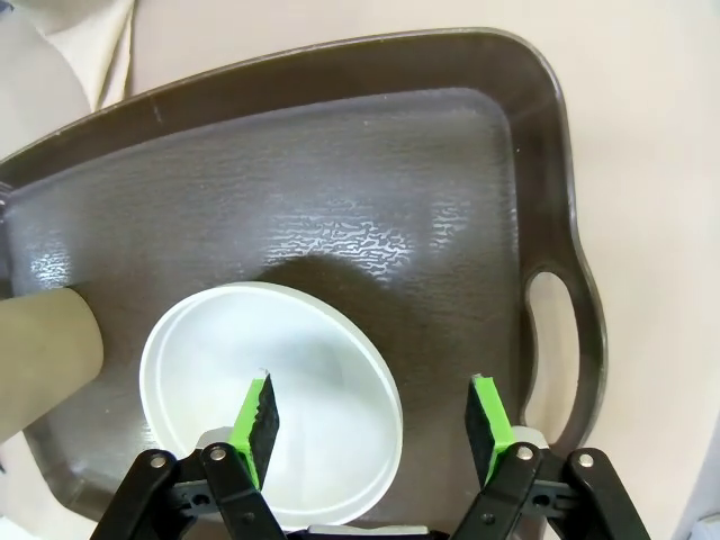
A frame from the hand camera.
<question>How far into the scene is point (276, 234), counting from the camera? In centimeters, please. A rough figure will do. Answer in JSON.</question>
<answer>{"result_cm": 20}</answer>
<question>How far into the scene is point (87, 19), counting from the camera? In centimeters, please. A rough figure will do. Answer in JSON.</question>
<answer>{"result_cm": 21}</answer>
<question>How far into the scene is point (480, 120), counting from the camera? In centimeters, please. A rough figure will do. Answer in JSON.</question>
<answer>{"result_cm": 16}</answer>
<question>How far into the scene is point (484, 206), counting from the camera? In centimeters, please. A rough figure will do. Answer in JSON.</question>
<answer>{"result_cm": 17}</answer>
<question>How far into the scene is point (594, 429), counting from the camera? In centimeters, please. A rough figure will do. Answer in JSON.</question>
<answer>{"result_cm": 18}</answer>
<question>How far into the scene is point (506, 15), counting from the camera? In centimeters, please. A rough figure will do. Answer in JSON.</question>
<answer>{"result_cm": 15}</answer>
